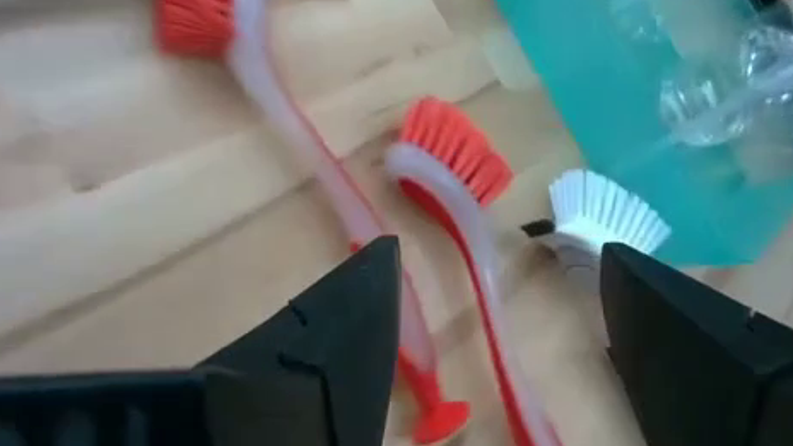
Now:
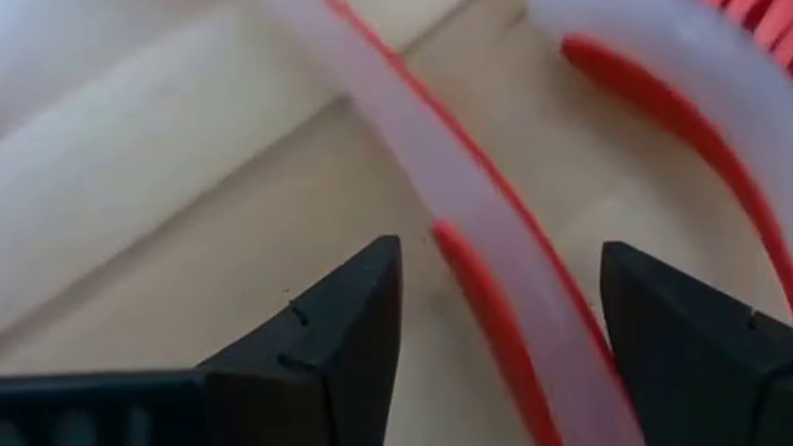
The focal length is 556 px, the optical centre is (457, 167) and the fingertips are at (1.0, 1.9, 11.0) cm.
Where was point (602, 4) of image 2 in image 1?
[416, 167]
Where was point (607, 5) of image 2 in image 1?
[418, 168]
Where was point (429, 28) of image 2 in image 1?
[348, 154]
